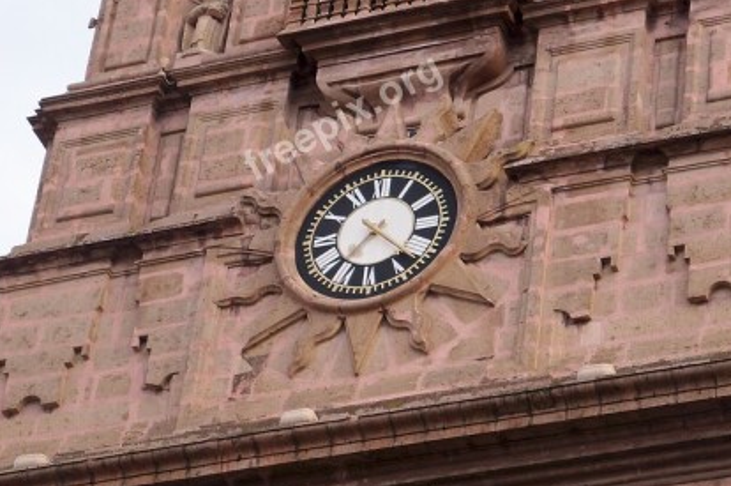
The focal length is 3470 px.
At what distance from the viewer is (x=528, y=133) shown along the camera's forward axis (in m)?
33.1

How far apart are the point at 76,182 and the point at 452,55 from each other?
4.12m

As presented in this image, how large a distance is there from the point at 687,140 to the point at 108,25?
758 centimetres

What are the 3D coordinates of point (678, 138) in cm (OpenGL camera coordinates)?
(289, 96, -3196)

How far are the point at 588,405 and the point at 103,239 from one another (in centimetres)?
665

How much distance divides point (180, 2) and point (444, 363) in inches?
266

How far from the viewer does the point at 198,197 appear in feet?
112

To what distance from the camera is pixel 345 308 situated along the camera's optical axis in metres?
32.6

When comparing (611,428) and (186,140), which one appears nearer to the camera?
(611,428)

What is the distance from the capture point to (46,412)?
109ft

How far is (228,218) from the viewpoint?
1328 inches

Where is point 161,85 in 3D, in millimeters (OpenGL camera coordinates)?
(-2084, 1606, -35454)

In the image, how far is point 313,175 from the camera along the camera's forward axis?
33.7 m

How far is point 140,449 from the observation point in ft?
102

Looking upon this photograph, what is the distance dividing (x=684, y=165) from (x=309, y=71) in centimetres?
473

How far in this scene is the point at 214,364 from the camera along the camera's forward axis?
3275 cm

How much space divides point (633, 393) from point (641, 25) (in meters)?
5.28

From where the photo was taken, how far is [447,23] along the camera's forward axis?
34.2m

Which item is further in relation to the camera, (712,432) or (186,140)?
(186,140)

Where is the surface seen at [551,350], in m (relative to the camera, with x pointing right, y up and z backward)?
(1.67, -0.97, -31.19)
